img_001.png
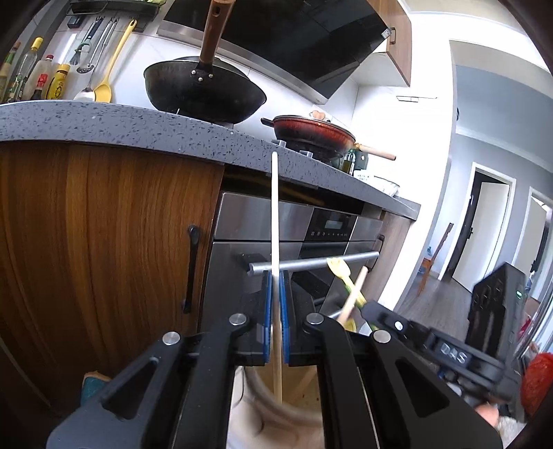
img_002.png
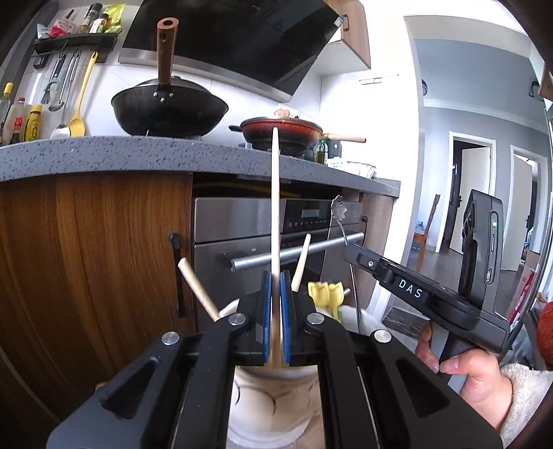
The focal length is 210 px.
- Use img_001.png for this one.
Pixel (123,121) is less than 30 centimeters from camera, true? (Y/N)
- Y
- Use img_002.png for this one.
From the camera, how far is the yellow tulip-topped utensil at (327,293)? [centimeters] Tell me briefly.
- Around 19.8 centimeters.
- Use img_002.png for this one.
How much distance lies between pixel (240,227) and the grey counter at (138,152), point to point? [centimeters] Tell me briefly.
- Approximately 22.6 centimeters.
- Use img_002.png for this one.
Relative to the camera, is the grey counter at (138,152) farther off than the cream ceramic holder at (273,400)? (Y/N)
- Y
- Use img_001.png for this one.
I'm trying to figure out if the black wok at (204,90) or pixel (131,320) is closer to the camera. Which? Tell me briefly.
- Looks like pixel (131,320).
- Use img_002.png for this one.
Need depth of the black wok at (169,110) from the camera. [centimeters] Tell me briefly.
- I'd estimate 40.5 centimeters.
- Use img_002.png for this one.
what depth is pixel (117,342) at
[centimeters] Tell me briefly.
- About 25.4 centimeters.
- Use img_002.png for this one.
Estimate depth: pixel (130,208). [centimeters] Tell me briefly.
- The depth is 24.9 centimeters.
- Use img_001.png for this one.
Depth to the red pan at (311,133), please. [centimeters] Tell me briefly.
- 64.8 centimeters, roughly.
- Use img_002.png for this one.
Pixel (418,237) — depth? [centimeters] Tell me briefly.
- Looks like 195.4 centimeters.
